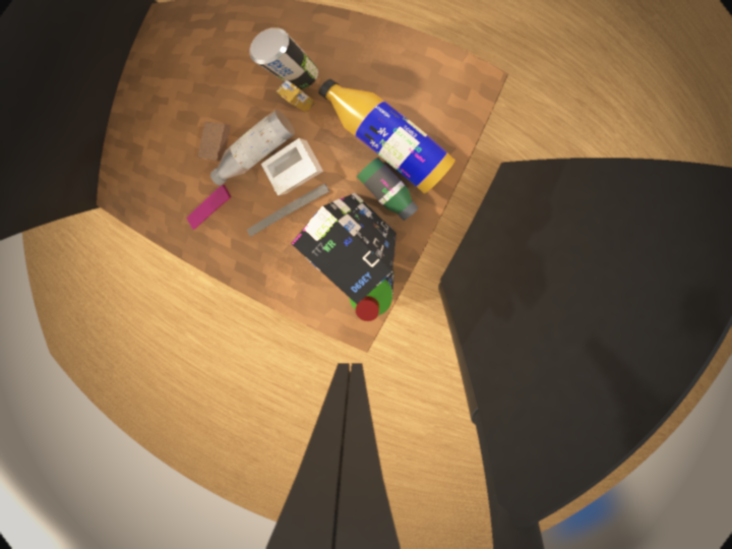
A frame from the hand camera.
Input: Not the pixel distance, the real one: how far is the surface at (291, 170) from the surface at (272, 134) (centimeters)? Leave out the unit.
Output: 6.2
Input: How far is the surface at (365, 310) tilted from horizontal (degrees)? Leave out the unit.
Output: 0
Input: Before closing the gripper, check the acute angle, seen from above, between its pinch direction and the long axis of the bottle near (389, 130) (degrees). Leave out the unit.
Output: 40
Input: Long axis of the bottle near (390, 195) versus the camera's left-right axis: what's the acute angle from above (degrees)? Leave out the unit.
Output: 47
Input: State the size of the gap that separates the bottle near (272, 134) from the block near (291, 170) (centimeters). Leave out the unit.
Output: 1.0
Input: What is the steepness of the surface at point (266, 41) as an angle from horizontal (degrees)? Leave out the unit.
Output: 0
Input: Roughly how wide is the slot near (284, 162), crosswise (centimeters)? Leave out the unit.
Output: 2.3
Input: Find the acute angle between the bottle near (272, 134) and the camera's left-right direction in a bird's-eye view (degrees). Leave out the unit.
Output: 30
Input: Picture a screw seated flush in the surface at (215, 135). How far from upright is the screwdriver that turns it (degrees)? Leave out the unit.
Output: 0
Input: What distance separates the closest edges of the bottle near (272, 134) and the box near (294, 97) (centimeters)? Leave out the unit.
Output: 2.4
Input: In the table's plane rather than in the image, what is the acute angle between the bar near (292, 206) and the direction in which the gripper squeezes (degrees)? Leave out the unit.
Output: 26
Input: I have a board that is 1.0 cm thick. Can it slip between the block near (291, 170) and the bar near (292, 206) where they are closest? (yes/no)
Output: yes
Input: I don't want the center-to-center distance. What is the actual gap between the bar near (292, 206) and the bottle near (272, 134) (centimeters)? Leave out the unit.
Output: 8.5
